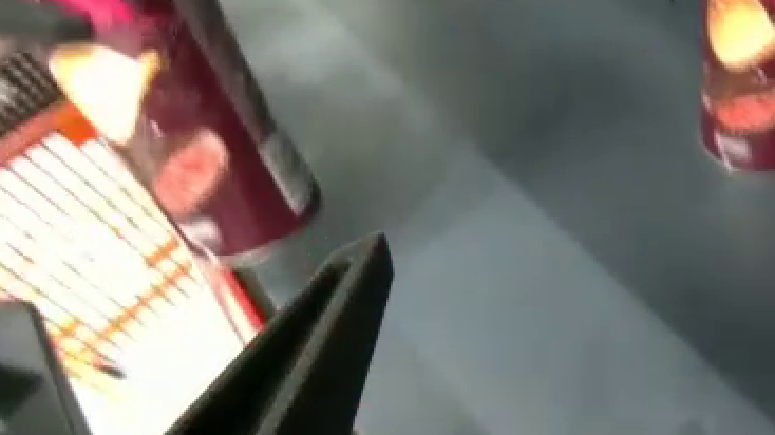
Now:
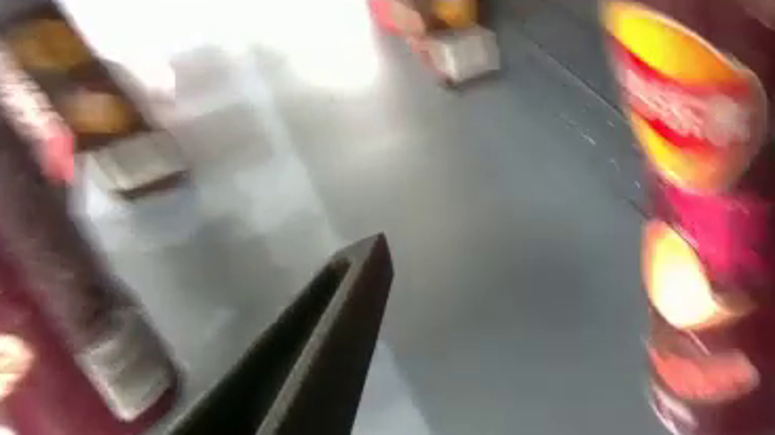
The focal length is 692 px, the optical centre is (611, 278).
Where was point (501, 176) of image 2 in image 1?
[520, 1]
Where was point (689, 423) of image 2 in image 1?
[744, 157]
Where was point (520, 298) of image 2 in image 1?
[571, 96]
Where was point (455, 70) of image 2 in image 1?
out of view
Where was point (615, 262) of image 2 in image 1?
[645, 57]
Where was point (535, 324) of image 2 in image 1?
[590, 113]
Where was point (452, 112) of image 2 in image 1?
out of view
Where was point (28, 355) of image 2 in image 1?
[223, 152]
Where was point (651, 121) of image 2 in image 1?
out of view
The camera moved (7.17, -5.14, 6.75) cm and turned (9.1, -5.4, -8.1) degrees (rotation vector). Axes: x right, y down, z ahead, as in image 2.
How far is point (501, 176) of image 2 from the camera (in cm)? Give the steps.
Same point in image 1: (520, 1)
Lens distortion: small
Without the rotation = (520, 1) rotated by (-9.1, 5.4, 8.1) degrees = (619, 118)
Parallax in x = 619 - 501 = 118 px
Pixels from centre = 619 - 611 = 8 px
Depth = (focal length * move right - pixels from centre * move ahead) / parallax = (692 * 7.17 - 8 * 6.75) / 118 = (4961.64 - 54) / 118 = 4907.64 / 118 = 41.6 cm
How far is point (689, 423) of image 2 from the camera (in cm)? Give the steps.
Same point in image 1: (744, 157)
Lens distortion: small
Without the rotation = (744, 157) rotated by (-9.1, 5.4, 8.1) degrees = (819, 291)
Parallax in y = 291 - 423 = -132 px
Pixels from centre = 291 - 278 = 13 px
Depth = (focal length * move down - pixels from centre * move ahead) / parallax = (692 * (-5.14) - 13 * 6.75) / (-132) = (-3556.88 - 87.75) / (-132) = -3644.63 / (-132) = 27.6 cm
